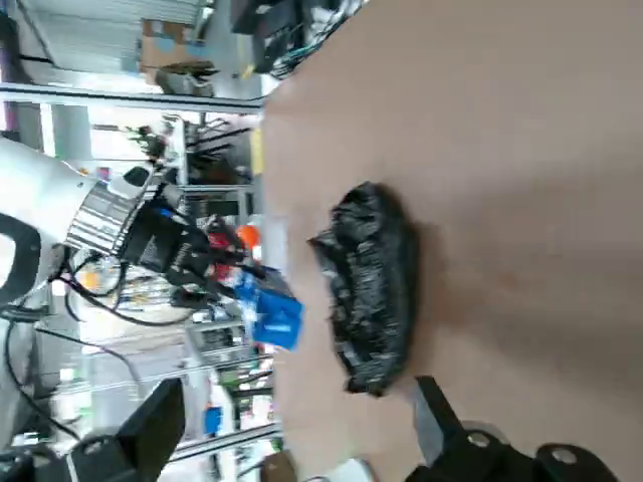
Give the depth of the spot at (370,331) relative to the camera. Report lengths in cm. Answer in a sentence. The range from the camera to the spot at (370,331) is 77.3 centimeters.
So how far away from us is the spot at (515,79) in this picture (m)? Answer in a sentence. In camera coordinates, the spot at (515,79) has a depth of 0.455 meters.
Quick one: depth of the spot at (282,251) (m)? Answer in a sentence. Looking through the camera, the spot at (282,251) is about 1.233 meters away.
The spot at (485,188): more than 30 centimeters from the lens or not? Yep.
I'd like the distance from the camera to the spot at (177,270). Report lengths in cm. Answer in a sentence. The spot at (177,270) sits 48.6 centimeters from the camera.
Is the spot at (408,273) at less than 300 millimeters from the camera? Nope.
